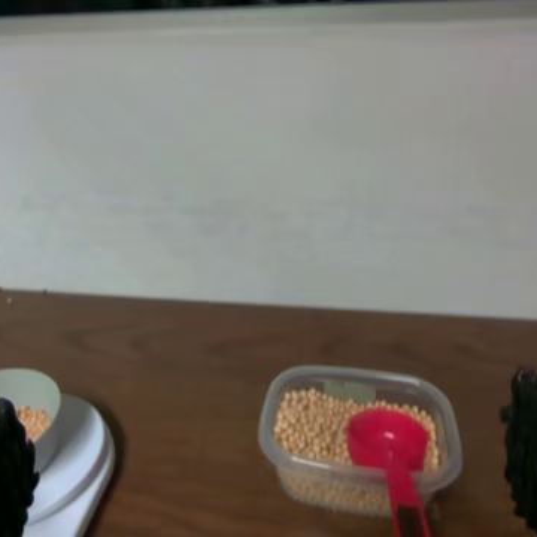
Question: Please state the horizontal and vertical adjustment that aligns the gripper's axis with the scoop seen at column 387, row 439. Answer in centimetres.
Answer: You'd move 11.4 cm right and 23.5 cm down.

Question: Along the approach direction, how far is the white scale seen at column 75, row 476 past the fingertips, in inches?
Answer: 8.6 in along the approach axis.

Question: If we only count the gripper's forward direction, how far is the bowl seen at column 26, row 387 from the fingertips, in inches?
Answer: Around 11.5 in forward.

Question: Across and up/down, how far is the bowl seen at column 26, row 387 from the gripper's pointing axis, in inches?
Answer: The gripper should go 8.4 in left and 8.7 in down.

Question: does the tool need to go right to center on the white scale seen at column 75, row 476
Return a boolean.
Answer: false

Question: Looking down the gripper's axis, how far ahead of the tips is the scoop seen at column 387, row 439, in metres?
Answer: Looks like 0.243 m.

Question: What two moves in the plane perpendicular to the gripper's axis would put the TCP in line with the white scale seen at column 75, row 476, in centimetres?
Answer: Move 14.8 cm left and 25.4 cm down.

